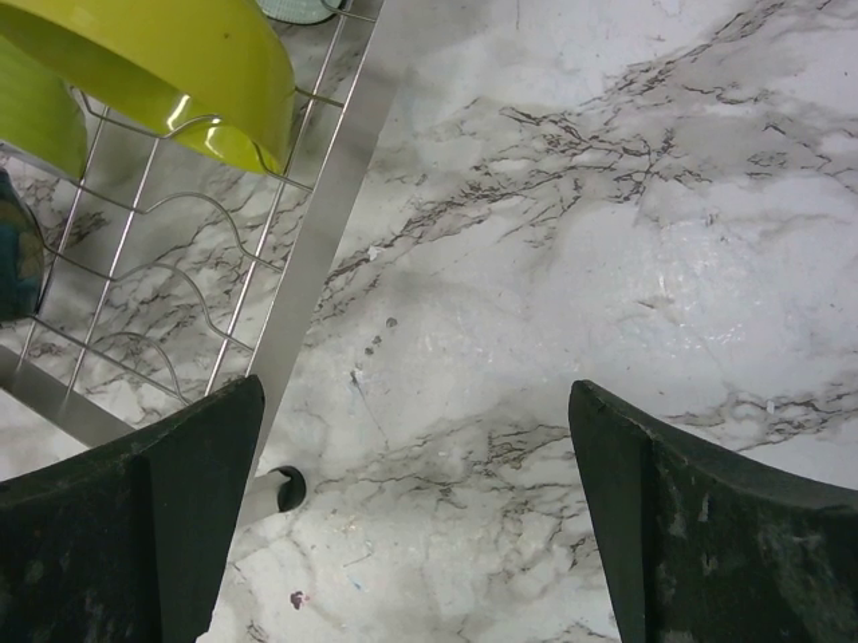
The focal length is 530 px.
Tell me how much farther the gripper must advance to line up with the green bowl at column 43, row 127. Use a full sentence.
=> Only counting the approach direction, the green bowl at column 43, row 127 is forward of the fingertip plane by 14.2 cm.
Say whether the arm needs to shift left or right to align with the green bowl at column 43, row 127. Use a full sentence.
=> In the photo, the green bowl at column 43, row 127 is found to the left of the gripper.
